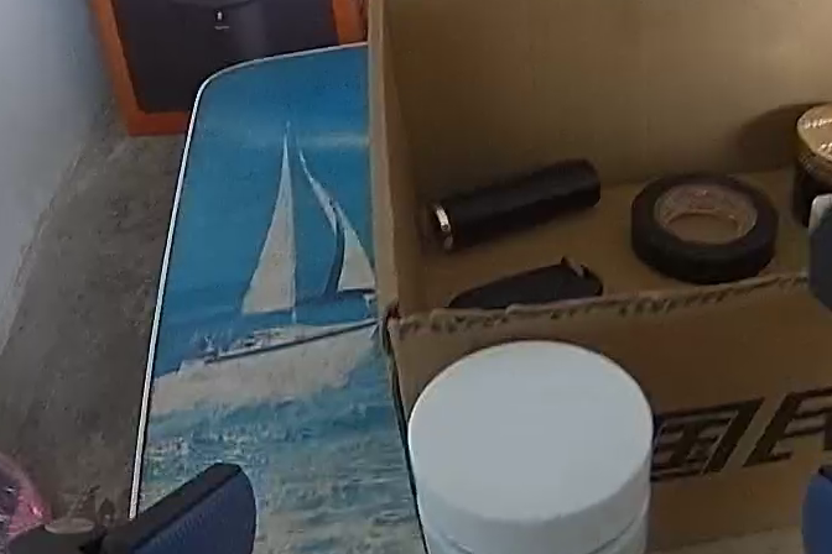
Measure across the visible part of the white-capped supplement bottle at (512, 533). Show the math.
Actual size ≈ 4.9 cm
Opposite edges: (421, 533), (648, 533)
Apparent size = 648 - 421 = 227 px
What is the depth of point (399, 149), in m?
0.332
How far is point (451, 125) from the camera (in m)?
0.419
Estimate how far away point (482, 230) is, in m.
0.413
